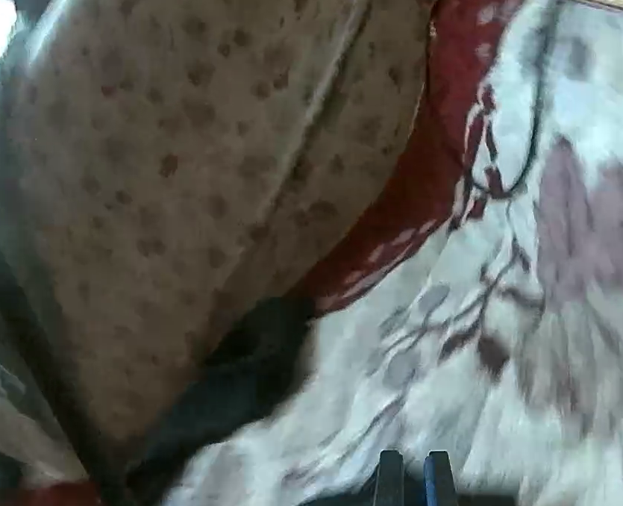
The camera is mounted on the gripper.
Prompt: Range to the spot at (536, 92)? Give it in centimetres. Format: JSON
Response: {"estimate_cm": 20.7}

Prompt: What is the depth value of the spot at (433, 187)? Give it in centimetres. Format: JSON
Response: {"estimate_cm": 38.2}

Prompt: Which of the spot at (571, 72) and the spot at (286, 359) is at the greater distance from the camera? Format: JSON
Response: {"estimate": "spot at (286, 359)"}

Prompt: how far away is the spot at (375, 359) from the camera in this shot
Give it in centimetres. Format: JSON
Response: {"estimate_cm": 29.1}

Prompt: Say the depth of the spot at (490, 61). Give it in centimetres. Format: JSON
Response: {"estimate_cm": 26.4}

Prompt: What's the distance between the spot at (375, 359) and the spot at (286, 359)? Give it in centimetres. Format: JSON
Response: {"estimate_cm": 9.3}

Prompt: I'd like the distance from the camera to the spot at (505, 327). Give it in centimetres. Format: JSON
Response: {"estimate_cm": 22.6}

Prompt: Using depth, how far is the spot at (433, 187) from the spot at (490, 61)? Give it in centimetres. Format: JSON
Response: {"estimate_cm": 13.8}

